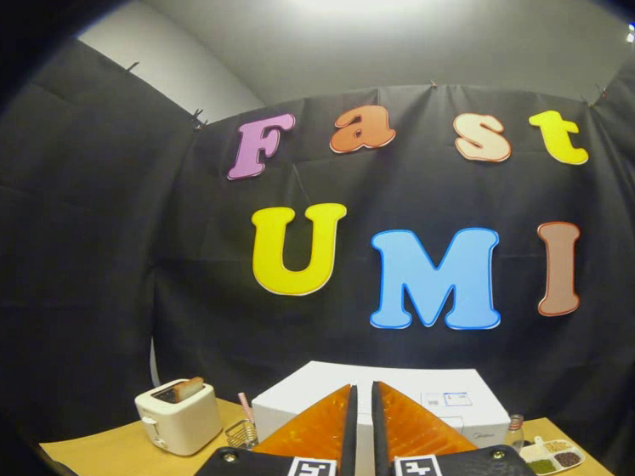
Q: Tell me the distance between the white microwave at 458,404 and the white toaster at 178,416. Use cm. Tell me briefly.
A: Roughly 53.9cm in a straight line.
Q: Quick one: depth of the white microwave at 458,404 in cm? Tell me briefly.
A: 32.2cm, roughly.
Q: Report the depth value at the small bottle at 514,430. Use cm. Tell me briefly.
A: Somewhere near 24.4cm.
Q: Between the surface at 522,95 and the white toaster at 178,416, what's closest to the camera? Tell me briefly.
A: The white toaster at 178,416 is in front.
